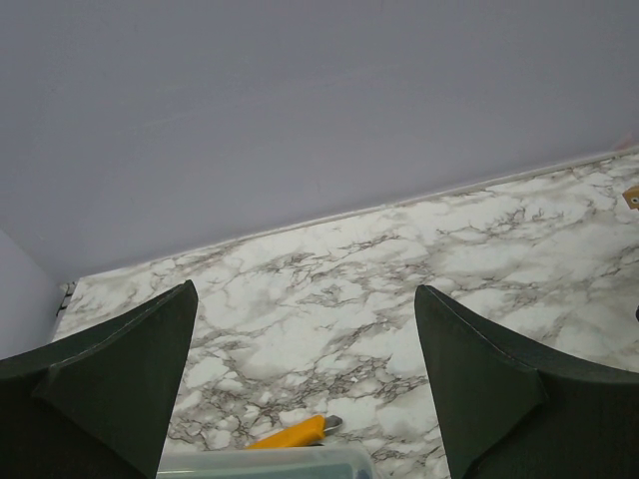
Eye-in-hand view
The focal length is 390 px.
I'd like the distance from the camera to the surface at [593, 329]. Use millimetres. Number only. 472
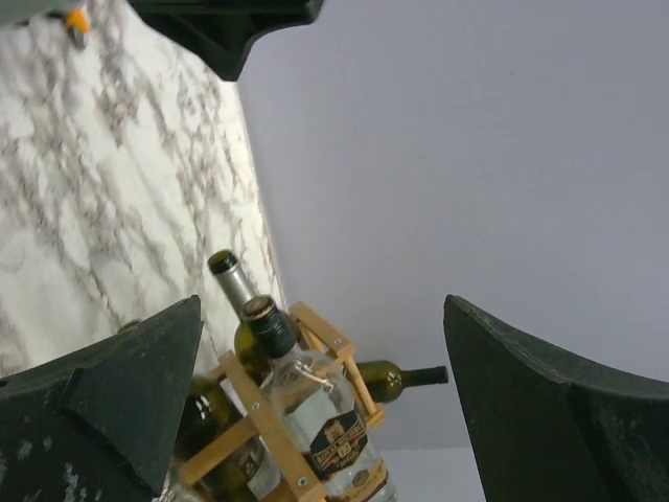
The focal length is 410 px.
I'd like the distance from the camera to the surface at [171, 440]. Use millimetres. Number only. 122
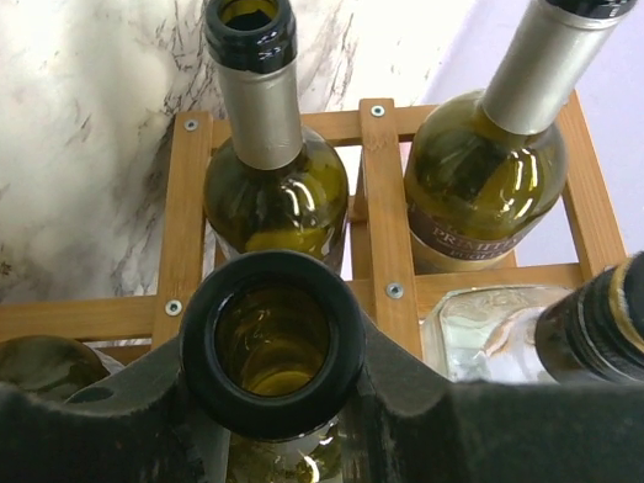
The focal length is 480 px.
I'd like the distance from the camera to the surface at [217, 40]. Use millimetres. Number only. 141
